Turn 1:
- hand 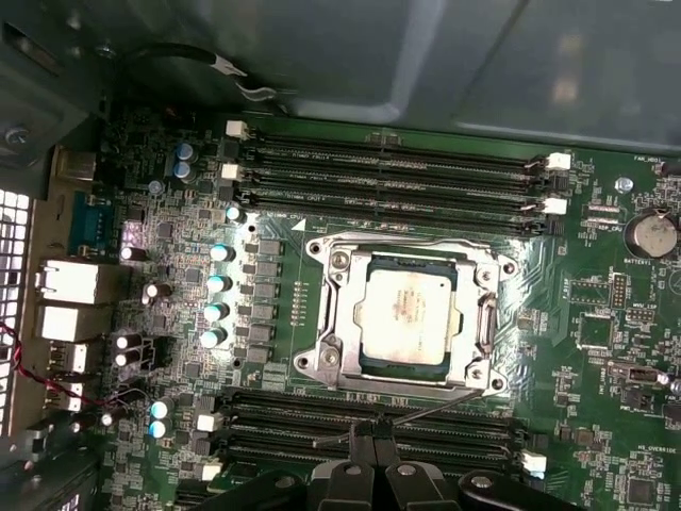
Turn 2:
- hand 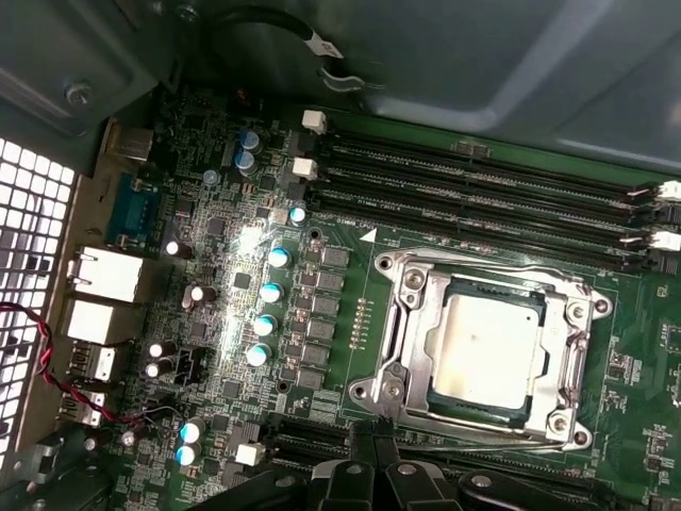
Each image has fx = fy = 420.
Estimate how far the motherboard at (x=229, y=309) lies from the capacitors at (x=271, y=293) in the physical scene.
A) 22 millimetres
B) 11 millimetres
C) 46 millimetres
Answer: A) 22 millimetres
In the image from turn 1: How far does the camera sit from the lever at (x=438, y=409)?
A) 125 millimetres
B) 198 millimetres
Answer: B) 198 millimetres
